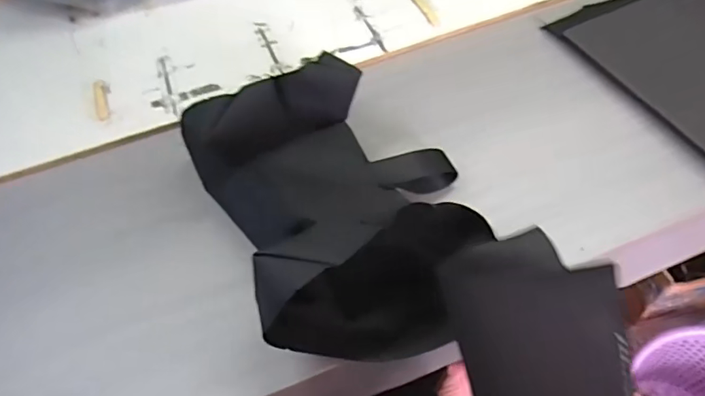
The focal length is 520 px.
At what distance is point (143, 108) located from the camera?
0.528 metres

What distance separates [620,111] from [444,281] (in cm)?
34.7

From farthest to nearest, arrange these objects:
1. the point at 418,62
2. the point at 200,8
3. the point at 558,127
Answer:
the point at 200,8
the point at 418,62
the point at 558,127

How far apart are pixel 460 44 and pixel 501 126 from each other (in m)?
0.118

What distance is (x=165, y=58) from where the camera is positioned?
57.0cm

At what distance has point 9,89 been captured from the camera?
23.89 inches

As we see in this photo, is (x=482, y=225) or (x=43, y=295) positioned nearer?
(x=482, y=225)

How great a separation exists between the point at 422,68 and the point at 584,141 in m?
0.178

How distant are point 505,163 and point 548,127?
0.195ft

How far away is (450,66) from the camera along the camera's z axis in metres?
0.554

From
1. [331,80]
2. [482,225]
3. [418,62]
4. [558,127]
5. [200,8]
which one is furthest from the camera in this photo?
[200,8]

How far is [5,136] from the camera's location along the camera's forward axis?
57.5 centimetres

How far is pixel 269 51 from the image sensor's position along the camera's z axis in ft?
1.882

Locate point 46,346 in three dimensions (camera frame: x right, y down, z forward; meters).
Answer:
(-0.246, 0.120, 0.421)

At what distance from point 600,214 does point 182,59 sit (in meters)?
0.446

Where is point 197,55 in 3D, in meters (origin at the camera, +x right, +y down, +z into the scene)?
(-0.170, -0.157, 0.576)

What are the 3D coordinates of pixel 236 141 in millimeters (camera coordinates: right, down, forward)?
(-91, -44, 411)

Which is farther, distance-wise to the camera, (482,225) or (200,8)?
(200,8)

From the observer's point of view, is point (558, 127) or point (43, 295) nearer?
point (43, 295)

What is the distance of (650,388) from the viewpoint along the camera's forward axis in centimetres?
100.2

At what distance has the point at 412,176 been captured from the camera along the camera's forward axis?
436mm

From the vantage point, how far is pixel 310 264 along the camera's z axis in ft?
1.010

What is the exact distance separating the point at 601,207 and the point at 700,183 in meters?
0.088
